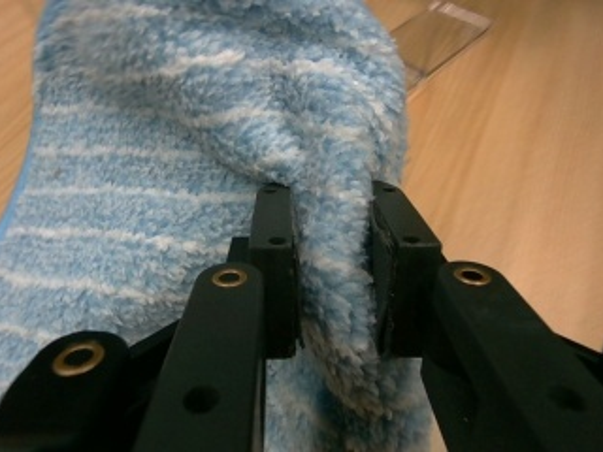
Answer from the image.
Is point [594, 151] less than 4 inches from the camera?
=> No
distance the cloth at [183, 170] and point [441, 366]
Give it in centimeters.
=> Roughly 13.4 centimeters
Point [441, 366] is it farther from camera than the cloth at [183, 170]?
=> No
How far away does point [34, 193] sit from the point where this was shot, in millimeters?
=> Roughly 190 millimeters
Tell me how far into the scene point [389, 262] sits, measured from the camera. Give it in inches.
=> Roughly 3.3 inches
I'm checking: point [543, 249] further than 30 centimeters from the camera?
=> No
